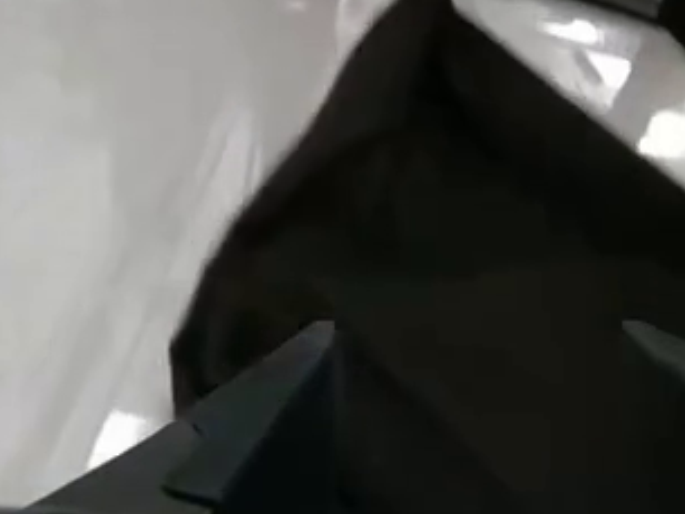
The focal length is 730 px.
<question>Guess how far the spot at pixel (x=358, y=450) is from the lens.
Options: 21.2cm | 11.0cm</question>
<answer>21.2cm</answer>
<question>Find the depth of the spot at pixel (x=549, y=63).
Options: 81.9cm | 49.3cm</question>
<answer>49.3cm</answer>
<question>From the camera's viewpoint, is the spot at pixel (x=162, y=225) closer in than the spot at pixel (x=122, y=436)?
Options: Yes | No</question>
<answer>No</answer>
<question>Not the pixel distance, the real one: how far is the spot at pixel (x=549, y=63) from the spot at pixel (x=84, y=25)?
Options: 29.9cm | 16.6cm | 9.2cm | 53.8cm</question>
<answer>29.9cm</answer>
<question>which of the spot at pixel (x=19, y=232) and the spot at pixel (x=84, y=25) does the camera see from farther away
Options: the spot at pixel (x=19, y=232) | the spot at pixel (x=84, y=25)</question>
<answer>the spot at pixel (x=84, y=25)</answer>
<question>Compute the depth of the spot at pixel (x=120, y=364) in camera coordinates.
Options: 22.4cm | 11.0cm | 5.4cm | 45.6cm</question>
<answer>22.4cm</answer>
<question>Determine the distance from the spot at pixel (x=120, y=364) to the spot at pixel (x=122, y=436).
Options: 11.7cm | 5.4cm | 2.5cm</question>
<answer>2.5cm</answer>
